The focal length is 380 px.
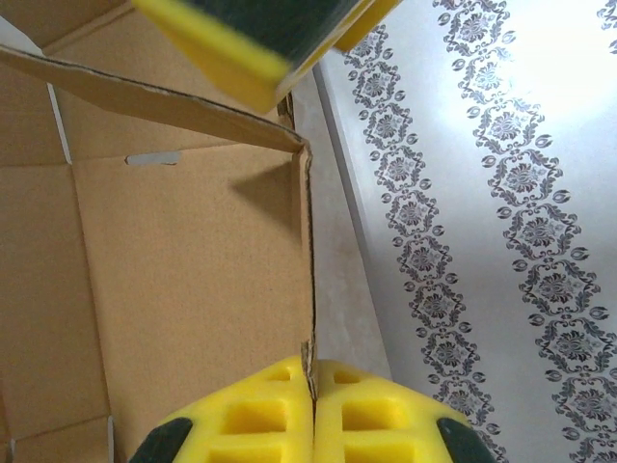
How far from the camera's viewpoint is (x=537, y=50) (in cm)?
38.7

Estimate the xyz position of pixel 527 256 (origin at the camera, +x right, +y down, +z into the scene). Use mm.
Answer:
(235, 22, 403)

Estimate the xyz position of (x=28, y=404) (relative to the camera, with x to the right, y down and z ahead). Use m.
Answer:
(-0.149, 0.090, 0.200)

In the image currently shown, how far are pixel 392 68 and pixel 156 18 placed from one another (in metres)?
0.48

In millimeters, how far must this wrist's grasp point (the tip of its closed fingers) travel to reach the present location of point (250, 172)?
64

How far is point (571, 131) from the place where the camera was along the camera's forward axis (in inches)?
14.68

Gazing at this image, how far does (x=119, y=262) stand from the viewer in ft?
0.58

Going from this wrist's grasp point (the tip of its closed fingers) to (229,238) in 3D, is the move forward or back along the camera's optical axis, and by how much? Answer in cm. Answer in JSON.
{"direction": "forward", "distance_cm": 3.7}

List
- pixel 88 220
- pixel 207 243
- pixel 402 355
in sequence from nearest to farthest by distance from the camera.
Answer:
pixel 207 243 < pixel 88 220 < pixel 402 355

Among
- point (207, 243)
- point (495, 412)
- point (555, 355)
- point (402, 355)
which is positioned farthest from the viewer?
point (402, 355)

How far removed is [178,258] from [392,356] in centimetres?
41.2

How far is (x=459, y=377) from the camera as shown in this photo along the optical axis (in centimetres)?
45.5

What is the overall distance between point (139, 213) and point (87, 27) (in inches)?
2.98

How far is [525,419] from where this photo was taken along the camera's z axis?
16.22 inches

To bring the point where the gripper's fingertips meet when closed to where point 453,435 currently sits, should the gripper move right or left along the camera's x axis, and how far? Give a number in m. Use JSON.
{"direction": "right", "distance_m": 0.022}

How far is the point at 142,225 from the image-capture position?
0.16m

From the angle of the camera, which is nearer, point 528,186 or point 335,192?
point 528,186

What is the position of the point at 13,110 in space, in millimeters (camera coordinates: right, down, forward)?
(-137, -58, 174)

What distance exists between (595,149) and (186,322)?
405mm

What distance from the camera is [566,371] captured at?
1.267 feet

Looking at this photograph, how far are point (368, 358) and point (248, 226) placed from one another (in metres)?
0.38

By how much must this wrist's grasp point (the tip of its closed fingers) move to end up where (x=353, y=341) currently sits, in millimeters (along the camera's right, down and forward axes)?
(52, 89, 350)

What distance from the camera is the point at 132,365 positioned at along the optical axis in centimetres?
18.4

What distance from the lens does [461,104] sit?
438 millimetres

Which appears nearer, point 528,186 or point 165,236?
point 165,236

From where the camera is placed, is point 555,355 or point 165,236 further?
point 555,355

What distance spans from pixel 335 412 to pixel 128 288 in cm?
13.9
